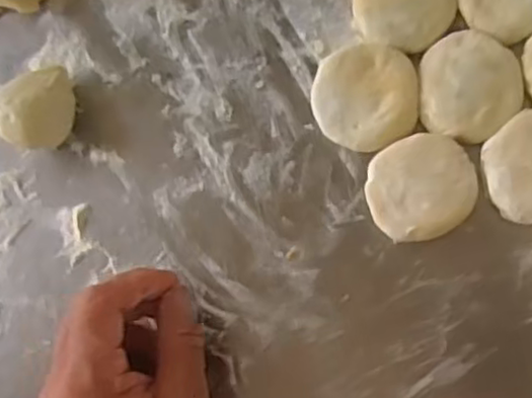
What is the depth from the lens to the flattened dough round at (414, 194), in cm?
38.0
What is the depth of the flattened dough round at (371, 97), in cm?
38.9
